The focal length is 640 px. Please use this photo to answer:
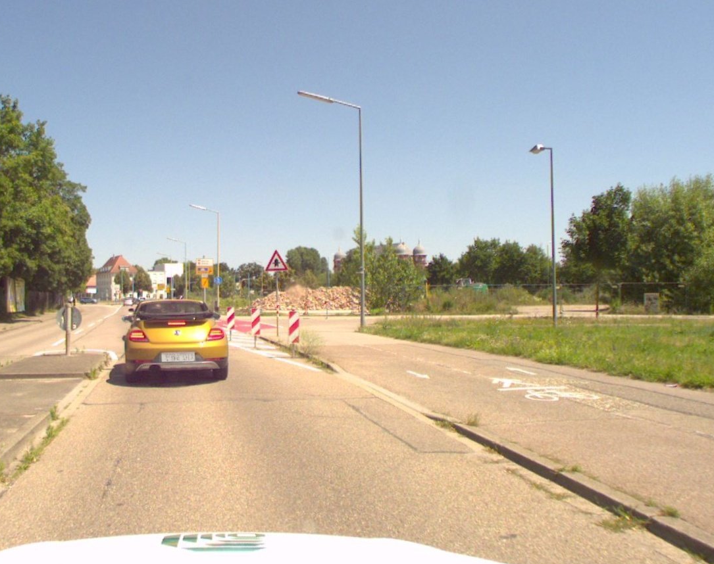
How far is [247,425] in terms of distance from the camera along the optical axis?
7.09m

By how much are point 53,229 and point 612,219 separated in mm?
28243

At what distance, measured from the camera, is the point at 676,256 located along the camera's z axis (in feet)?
154

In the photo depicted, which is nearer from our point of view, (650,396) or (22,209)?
(650,396)

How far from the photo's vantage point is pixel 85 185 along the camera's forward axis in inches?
2442

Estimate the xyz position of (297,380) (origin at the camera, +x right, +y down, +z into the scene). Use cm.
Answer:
(-110, 165, 1086)

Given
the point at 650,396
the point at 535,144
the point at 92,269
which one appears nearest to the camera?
the point at 650,396

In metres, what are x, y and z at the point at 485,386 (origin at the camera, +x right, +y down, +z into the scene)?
(1.73, 1.52, 10.04)

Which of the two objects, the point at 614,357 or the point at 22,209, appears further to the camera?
the point at 22,209

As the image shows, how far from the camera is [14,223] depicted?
2990 centimetres

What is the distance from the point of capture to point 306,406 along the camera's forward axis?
8.50 metres

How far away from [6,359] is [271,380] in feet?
25.3

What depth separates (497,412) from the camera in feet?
26.3

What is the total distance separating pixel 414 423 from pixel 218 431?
226cm

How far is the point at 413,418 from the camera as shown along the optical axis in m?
7.86

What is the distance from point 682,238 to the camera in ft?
153

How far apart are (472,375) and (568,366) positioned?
7.27 feet

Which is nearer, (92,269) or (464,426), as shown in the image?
(464,426)

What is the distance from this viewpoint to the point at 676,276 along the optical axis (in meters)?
46.8

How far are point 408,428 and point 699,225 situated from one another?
44.8 meters

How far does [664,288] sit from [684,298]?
5.02 feet

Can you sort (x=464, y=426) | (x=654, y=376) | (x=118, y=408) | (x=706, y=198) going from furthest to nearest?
(x=706, y=198) > (x=654, y=376) > (x=118, y=408) > (x=464, y=426)

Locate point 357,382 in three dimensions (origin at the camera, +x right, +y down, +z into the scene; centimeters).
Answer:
(-13, 165, 1089)
